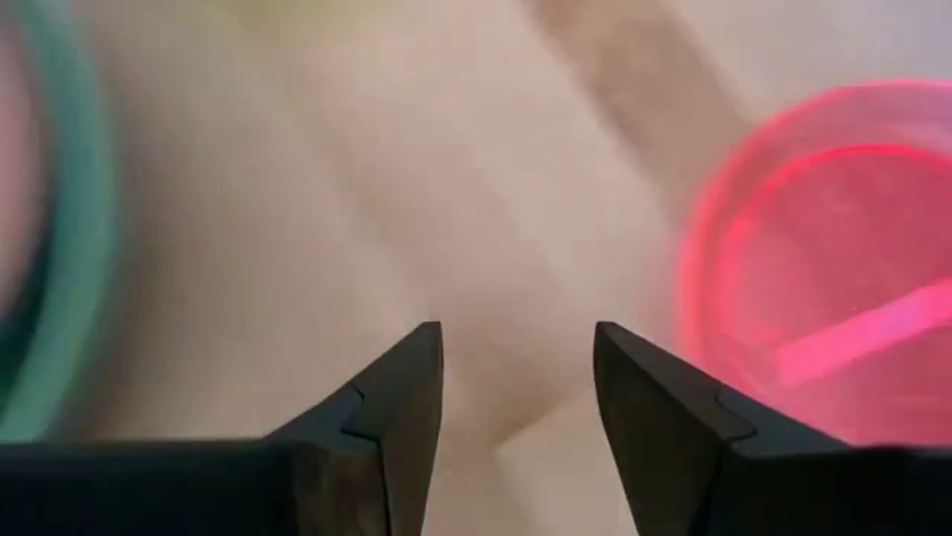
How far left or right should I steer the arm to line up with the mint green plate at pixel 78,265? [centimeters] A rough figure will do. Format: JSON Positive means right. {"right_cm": -13}
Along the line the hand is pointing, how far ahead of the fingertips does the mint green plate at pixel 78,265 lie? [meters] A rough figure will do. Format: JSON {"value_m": 0.04}
